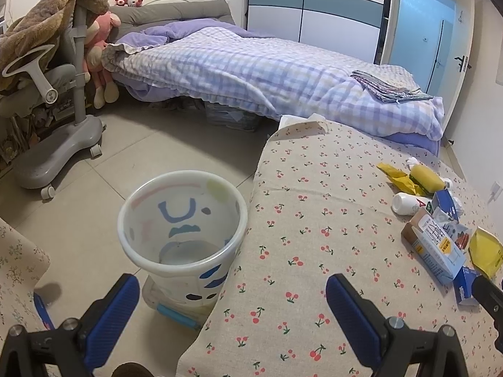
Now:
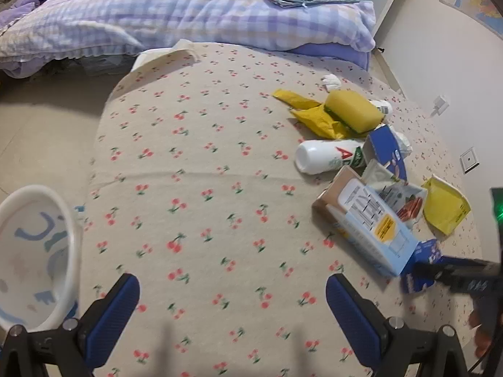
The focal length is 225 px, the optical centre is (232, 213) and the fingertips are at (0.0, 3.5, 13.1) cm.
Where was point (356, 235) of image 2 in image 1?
[428, 247]
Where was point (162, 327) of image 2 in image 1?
[313, 277]
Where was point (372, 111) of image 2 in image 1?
[438, 180]
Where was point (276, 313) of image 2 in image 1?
[382, 287]
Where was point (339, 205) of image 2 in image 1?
[418, 227]
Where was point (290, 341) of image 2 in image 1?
[389, 307]
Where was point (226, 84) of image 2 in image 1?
[348, 153]
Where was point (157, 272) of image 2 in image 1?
[313, 244]
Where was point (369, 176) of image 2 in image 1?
[435, 218]
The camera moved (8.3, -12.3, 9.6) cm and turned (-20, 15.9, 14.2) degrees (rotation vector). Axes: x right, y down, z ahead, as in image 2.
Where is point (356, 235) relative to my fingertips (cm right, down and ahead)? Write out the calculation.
Same point in image 1: (428, 247)
Lens distortion: significant, but it mostly cancels in the depth
Without the rotation = (428, 247) rotated by (20, -15.9, -14.2) degrees = (336, 133)
Shift in y = 133 - 235 = -102 px
Pixels from centre = 133 - 213 = -80 px
Depth = (focal length * move down - pixels from centre * move ahead) / shift = (225 * (-12.3) - (-80) * 9.6) / (-102) = (-2767.5 - (-768)) / (-102) = -1999.5 / (-102) = 19.6 cm
Right of the camera ≈ 12.2 cm
Down from the camera ≈ 2.1 cm
From the fingertips = (right, down, depth) - fingertips = (12.2, 2.1, 19.6) - (0.0, 3.5, 13.1) = (12.2, -1.4, 6.5) cm
Between the fingers? no
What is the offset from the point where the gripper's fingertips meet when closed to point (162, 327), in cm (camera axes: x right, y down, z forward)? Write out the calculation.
Same point in image 1: (313, 277)
Lens distortion: too large to triangulate
Depth ≈ 16.1 cm
Right of the camera ≈ -5.8 cm
Down from the camera ≈ 9.3 cm
From the fingertips = (right, down, depth) - fingertips = (-5.8, 9.3, 16.1) - (0.0, 3.5, 13.1) = (-5.8, 5.8, 3.0) cm
Between the fingers? no
